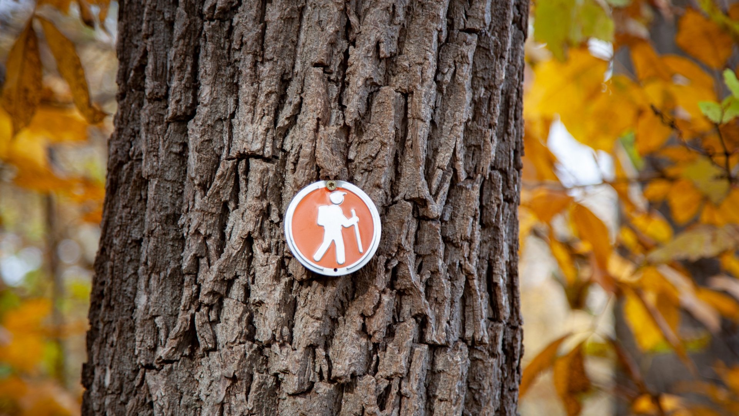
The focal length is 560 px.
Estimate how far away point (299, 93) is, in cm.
50.4
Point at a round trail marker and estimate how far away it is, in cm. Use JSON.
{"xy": [332, 227], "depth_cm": 49.1}
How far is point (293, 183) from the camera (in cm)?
49.8
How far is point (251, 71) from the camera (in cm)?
51.2
